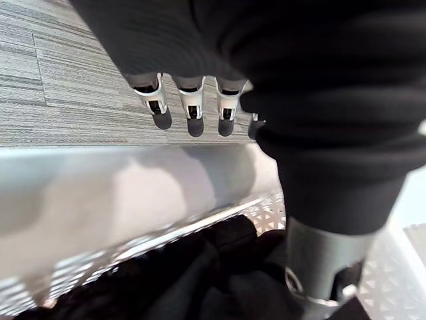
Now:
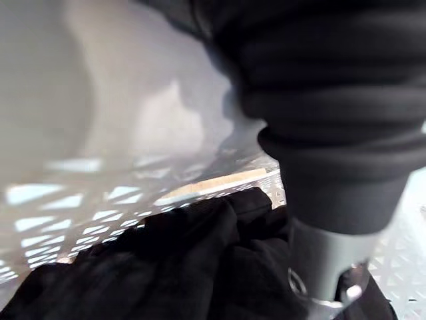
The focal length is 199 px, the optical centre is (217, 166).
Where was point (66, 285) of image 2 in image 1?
out of view
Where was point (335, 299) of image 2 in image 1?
on the gripper
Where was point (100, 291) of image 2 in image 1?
out of view
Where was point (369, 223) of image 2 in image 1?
on the gripper
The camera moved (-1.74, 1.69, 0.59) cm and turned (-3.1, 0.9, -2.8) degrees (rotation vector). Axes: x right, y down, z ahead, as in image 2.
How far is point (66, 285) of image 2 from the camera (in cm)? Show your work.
In image 1: out of view, so can't triangulate
Depth by eye ~ 14.5 cm
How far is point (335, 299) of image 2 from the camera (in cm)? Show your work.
In image 1: it moves with the camera, so can't triangulate
Depth by eye ~ 8.5 cm
